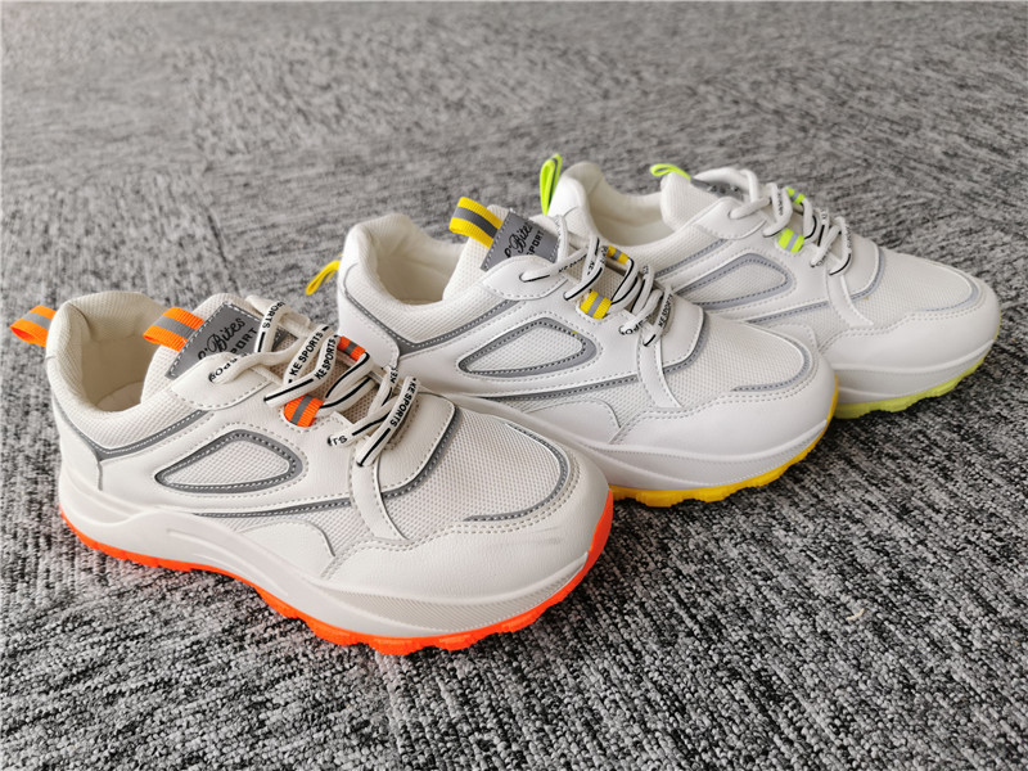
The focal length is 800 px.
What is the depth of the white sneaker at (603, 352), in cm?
41.2
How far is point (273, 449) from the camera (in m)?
0.29
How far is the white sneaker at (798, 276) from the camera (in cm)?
46.8
